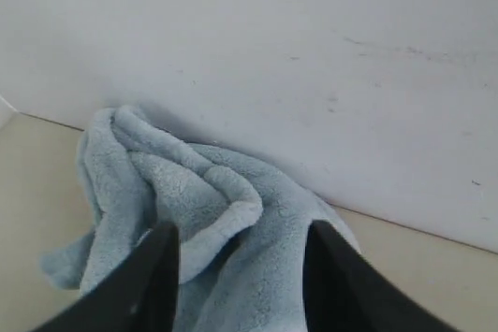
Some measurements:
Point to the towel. (220, 192)
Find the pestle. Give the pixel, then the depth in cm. I can't tell, because I don't see any pestle.
